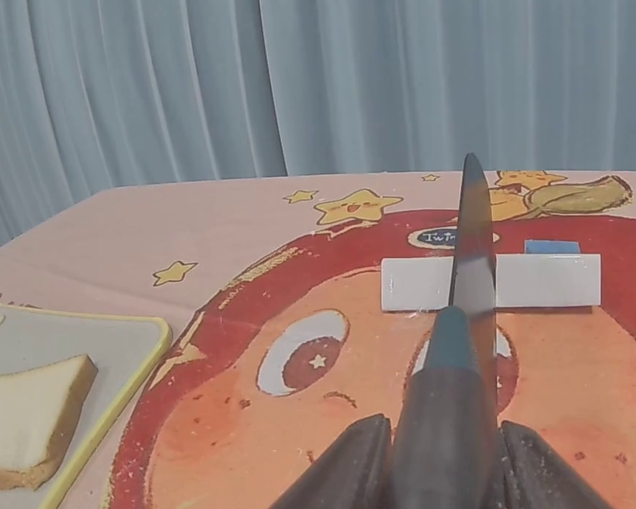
In this photo, of the spot at pixel (274,105) and the knife near (443,457), the more distant one is the spot at pixel (274,105).
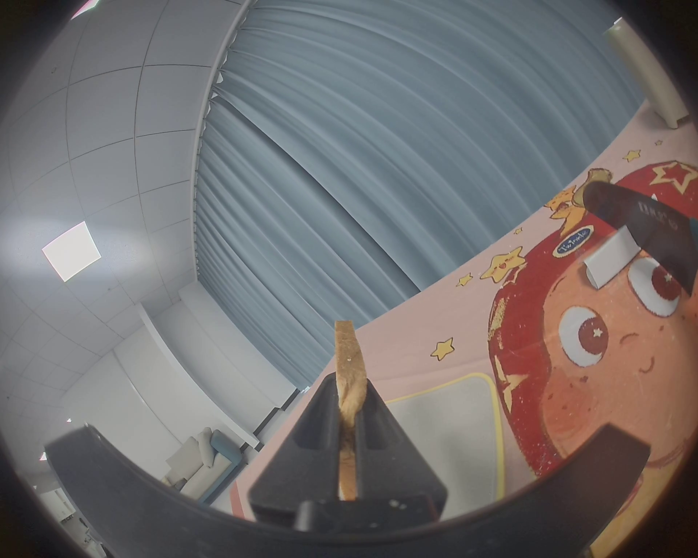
In this photo, of the board near (457,433) and the slice near (349,355), the more distant one is the board.
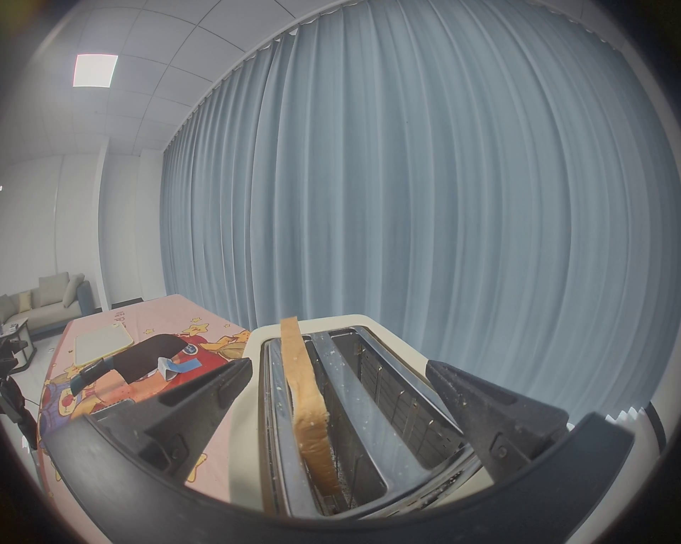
In this photo, of the bread near (307,403) and the spot at pixel (468,205), the more distant one is the spot at pixel (468,205).
